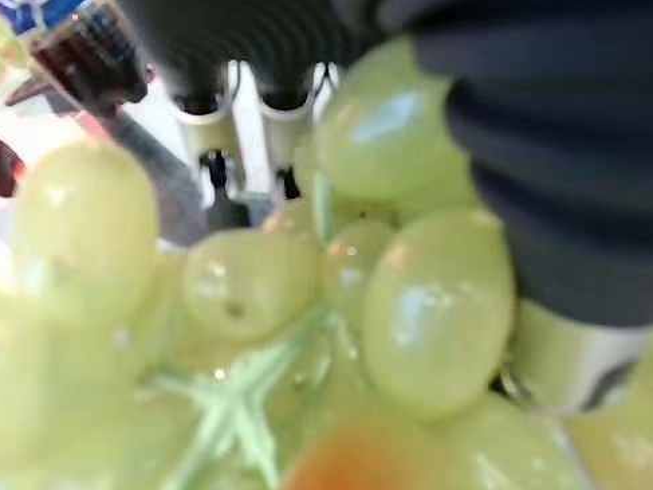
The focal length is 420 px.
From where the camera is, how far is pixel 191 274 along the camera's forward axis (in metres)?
0.08

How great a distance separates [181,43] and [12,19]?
0.815 ft

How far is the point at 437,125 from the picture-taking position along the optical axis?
0.07 metres

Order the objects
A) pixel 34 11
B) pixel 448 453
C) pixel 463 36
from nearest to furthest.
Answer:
pixel 463 36 → pixel 448 453 → pixel 34 11

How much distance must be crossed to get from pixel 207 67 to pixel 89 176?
36mm

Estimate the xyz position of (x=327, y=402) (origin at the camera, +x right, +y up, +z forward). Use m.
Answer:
(0.000, -0.031, 0.080)

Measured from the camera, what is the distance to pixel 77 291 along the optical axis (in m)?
0.07

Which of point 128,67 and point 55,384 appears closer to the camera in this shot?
point 55,384

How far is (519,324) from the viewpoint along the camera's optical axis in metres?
0.06

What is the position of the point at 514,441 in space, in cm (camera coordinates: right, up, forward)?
(3.3, -3.4, 7.0)

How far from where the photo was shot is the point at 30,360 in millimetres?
64

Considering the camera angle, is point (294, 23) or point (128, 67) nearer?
point (294, 23)

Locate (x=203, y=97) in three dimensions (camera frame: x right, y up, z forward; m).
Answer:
(-0.030, 0.035, 0.104)

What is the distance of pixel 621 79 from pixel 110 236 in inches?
2.84

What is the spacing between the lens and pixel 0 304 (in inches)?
2.59

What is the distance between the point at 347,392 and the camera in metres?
0.08

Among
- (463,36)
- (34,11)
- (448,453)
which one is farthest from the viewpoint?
(34,11)

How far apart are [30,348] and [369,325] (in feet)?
0.18

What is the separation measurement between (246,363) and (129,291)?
0.03m

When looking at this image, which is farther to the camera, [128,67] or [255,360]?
[128,67]

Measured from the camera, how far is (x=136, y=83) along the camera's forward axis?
290 millimetres

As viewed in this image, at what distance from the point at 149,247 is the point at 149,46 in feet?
0.13

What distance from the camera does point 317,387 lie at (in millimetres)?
80
